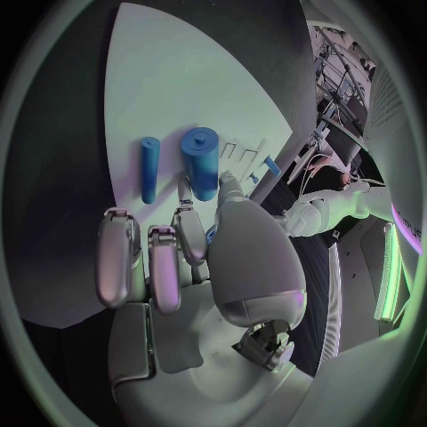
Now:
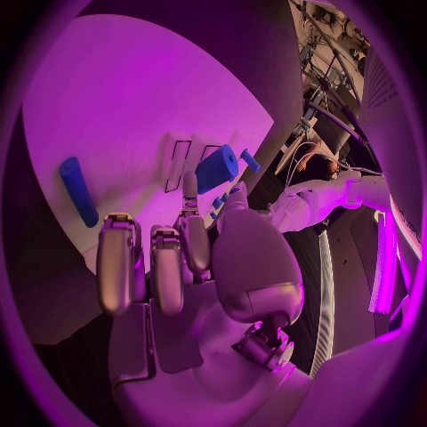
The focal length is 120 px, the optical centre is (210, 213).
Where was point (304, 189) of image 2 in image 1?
[317, 198]
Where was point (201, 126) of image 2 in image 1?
[242, 131]
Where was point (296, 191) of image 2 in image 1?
[309, 199]
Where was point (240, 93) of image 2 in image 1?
[270, 108]
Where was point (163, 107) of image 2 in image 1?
[222, 111]
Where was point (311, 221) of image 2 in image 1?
[322, 228]
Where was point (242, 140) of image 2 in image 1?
[268, 147]
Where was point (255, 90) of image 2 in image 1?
[280, 105]
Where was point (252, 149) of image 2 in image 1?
[273, 156]
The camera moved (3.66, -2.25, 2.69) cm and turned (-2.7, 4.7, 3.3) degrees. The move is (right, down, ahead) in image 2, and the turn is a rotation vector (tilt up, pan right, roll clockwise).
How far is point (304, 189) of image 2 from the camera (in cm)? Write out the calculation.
Match in image 1: (317, 198)
Lens distortion: too large to triangulate
Depth by eye ~ 30.7 cm
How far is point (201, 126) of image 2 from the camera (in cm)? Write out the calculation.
Match in image 1: (242, 131)
Lens distortion: too large to triangulate
Depth by eye ~ 12.0 cm
